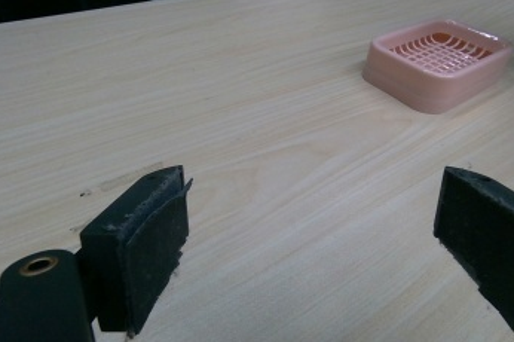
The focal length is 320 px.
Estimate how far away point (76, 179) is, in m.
0.20
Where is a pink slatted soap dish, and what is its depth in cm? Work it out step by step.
Position in the image: (436, 61)
Endpoints: (371, 43), (489, 85)
Span in the image = √((489 − 371)² + (85 − 43)²) = 125 px
True span ≈ 11.4 cm
Depth = focal length × true span ÷ span in the image = 320 × 11.4 ÷ 125 = 29.2 cm
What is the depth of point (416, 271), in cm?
17.0
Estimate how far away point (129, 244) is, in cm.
6.4
